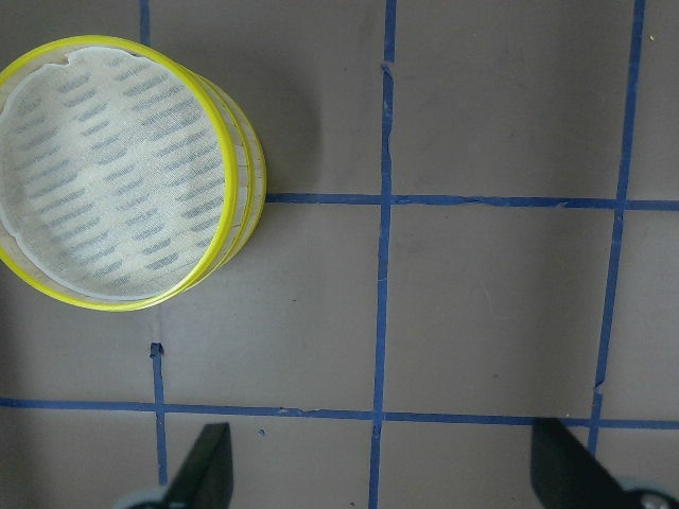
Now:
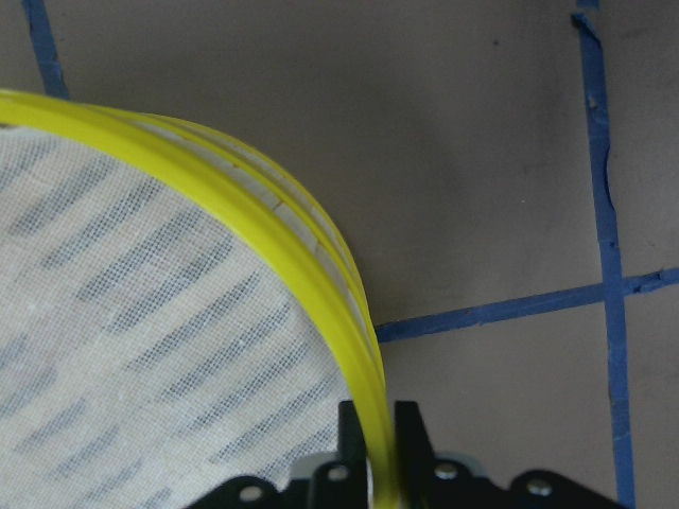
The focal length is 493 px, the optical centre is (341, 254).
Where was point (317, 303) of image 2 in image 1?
[219, 131]
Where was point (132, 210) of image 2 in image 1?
[168, 95]
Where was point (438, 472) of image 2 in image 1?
on the gripper
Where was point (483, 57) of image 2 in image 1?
[338, 75]
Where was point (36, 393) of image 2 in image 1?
[115, 162]
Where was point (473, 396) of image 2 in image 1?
[310, 240]
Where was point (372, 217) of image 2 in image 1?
[276, 139]
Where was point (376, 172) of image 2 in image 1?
[281, 118]
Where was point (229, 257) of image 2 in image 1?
[199, 122]
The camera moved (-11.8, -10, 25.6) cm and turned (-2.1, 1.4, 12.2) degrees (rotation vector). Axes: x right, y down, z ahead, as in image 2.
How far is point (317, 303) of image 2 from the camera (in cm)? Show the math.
In image 1: (219, 131)
Lens distortion: small
Without the rotation = (219, 131) rotated by (2.1, -1.4, -12.2) degrees = (179, 141)
Parallax in y = 141 − 303 = -162 px
Pixels from centre = 141 − 254 = -113 px
Depth = (focal length × move down − pixels from centre × move ahead) / parallax = (493 × (-10) − (-113) × 25.6) / (-162) = (-4930 − (-2892.8)) / (-162) = -2037.2 / (-162) = 12.6 cm
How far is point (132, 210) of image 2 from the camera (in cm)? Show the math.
In image 1: (168, 95)
Lens distortion: small
Without the rotation = (168, 95) rotated by (2.1, -1.4, -12.2) degrees = (120, 116)
Parallax in y = 116 − 210 = -94 px
Pixels from centre = 116 − 254 = -138 px
Depth = (focal length × move down − pixels from centre × move ahead) / parallax = (493 × (-10) − (-138) × 25.6) / (-94) = (-4930 − (-3532.8)) / (-94) = -1397.2 / (-94) = 14.9 cm
